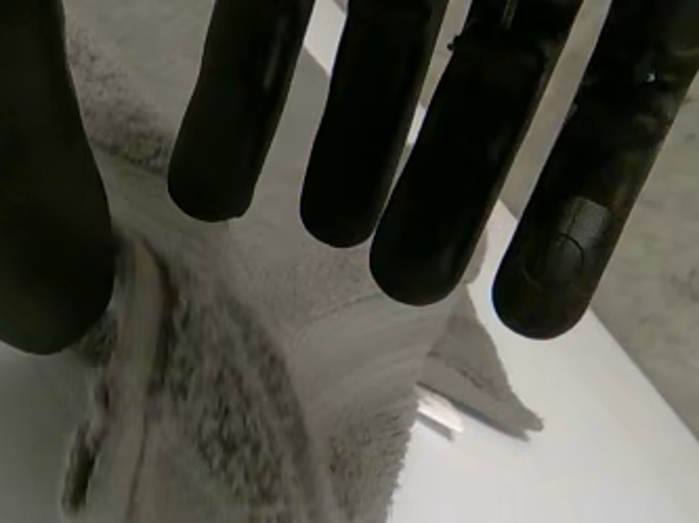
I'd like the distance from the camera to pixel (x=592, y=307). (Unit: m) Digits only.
0.671
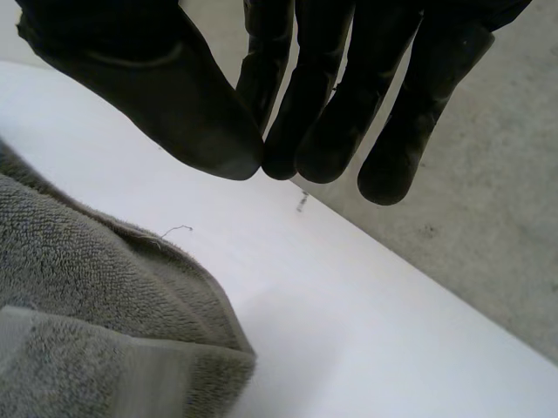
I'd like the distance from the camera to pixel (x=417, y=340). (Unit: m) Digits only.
0.423
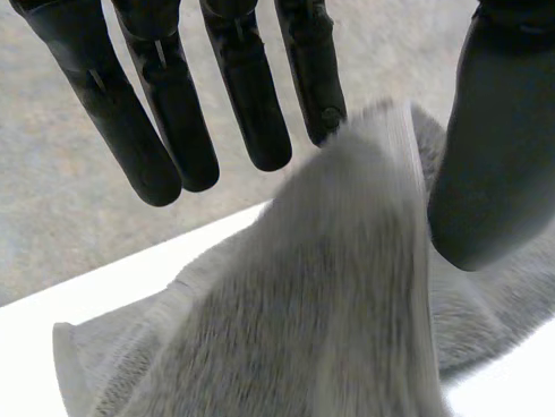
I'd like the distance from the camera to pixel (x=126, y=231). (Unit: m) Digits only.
0.649
